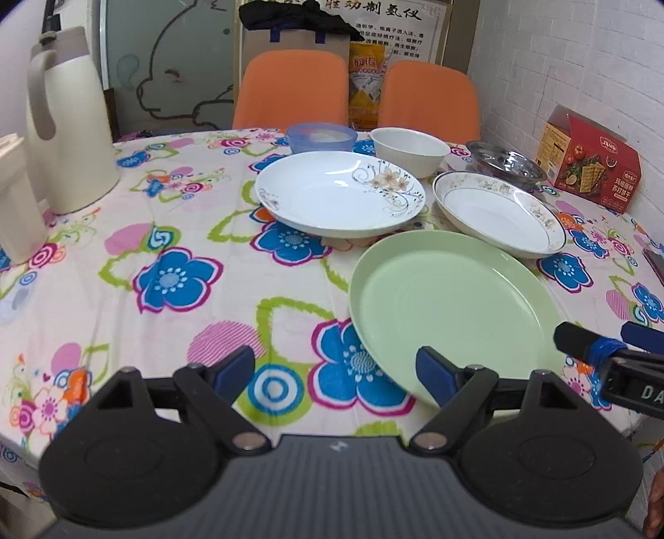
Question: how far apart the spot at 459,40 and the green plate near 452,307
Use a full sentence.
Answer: The distance of the spot at 459,40 from the green plate near 452,307 is about 1479 millimeters.

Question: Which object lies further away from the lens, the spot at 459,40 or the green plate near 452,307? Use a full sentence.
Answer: Looking at the spot at 459,40 and the green plate near 452,307, the one further back is the spot at 459,40.

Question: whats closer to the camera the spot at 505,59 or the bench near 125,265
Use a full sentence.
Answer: Between the bench near 125,265 and the spot at 505,59, the nearer to the camera turns out to be the bench near 125,265.

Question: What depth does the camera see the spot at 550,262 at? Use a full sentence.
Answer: Measured from the camera, the spot at 550,262 is 302 millimeters away.

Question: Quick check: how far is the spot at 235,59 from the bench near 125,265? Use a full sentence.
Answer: Between the spot at 235,59 and the bench near 125,265, the distance is 1335 millimeters.

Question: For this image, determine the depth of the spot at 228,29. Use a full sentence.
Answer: In this image, the depth of the spot at 228,29 is roughly 1018 millimeters.

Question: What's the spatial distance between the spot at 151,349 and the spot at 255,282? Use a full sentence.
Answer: Taking depth into account, the spot at 151,349 and the spot at 255,282 are 99 millimeters apart.

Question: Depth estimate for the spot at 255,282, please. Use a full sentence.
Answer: Measured from the camera, the spot at 255,282 is 241 millimeters away.

